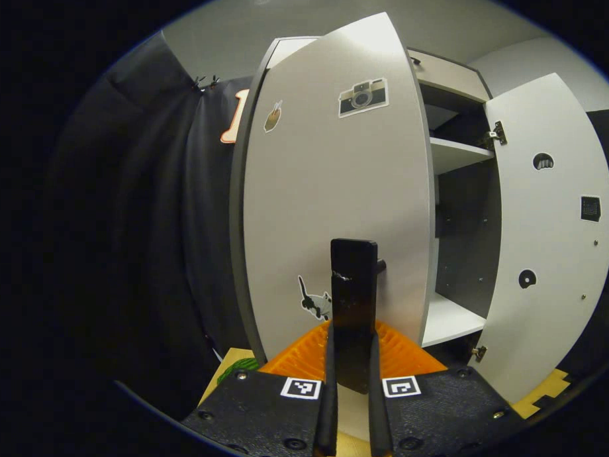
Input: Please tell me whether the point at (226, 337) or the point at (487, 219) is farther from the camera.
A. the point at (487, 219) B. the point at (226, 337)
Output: B
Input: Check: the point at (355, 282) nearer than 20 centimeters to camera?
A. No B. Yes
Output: B
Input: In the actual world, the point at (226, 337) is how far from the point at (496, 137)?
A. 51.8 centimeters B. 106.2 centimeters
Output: B
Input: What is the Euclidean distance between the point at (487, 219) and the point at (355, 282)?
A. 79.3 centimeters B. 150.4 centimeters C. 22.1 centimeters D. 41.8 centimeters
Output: D
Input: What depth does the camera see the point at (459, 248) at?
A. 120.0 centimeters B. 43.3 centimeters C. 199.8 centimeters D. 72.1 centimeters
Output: B
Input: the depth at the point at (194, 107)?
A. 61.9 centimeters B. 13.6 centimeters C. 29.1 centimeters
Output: A
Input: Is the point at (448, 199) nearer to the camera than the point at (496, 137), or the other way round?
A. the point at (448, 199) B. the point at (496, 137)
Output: B
